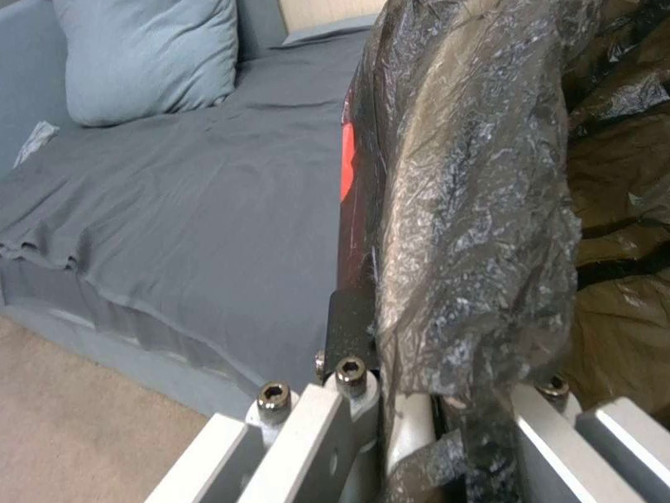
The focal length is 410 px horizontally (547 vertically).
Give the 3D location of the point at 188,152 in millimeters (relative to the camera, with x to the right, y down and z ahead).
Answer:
(-282, -142, 783)

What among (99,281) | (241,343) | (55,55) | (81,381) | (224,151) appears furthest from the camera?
(55,55)

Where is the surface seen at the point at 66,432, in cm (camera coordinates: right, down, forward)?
(-55.0, 27.8, 84.6)

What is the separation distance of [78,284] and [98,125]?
596mm

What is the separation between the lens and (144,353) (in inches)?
26.94

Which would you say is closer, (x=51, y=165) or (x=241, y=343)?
(x=241, y=343)

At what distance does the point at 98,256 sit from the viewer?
64.1cm

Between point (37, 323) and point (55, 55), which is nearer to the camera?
point (37, 323)

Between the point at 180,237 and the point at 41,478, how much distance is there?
51.0 cm

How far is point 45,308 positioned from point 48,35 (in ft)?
2.595

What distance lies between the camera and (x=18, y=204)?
0.894 m

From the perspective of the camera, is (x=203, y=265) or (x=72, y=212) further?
(x=72, y=212)

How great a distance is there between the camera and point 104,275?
603 mm

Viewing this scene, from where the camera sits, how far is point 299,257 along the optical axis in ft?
1.571

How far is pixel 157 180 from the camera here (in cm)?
74.8

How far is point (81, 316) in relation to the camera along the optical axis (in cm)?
70.5

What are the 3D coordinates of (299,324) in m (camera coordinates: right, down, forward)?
(-0.038, 0.058, 0.422)

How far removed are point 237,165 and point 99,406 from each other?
51.5 cm

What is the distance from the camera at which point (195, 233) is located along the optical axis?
591 millimetres

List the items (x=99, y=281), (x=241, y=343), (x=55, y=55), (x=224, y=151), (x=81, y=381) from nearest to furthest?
1. (x=241, y=343)
2. (x=99, y=281)
3. (x=224, y=151)
4. (x=81, y=381)
5. (x=55, y=55)

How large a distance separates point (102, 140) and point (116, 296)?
580 millimetres

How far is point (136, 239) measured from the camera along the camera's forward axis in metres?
0.636

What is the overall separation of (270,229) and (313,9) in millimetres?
691
